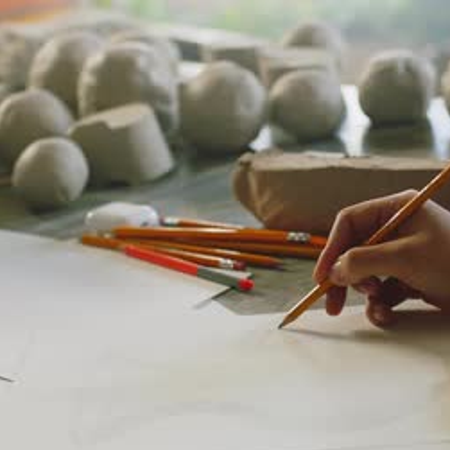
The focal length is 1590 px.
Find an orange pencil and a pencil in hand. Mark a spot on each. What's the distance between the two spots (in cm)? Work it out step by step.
Orange pencil: pixel (221, 235), depth ≈ 121.5 cm
Pencil in hand: pixel (395, 221), depth ≈ 106.6 cm
Offset in the image plane ≈ 12.6 cm
Depth offset = 121.5 − 106.6 = 14.9 cm
Distance = √(offset in the image plane² + depth offset²) = √(12.6² + 14.9²) = 19.5 cm
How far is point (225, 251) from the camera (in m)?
1.196
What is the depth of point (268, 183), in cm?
121.5
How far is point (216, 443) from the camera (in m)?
0.927
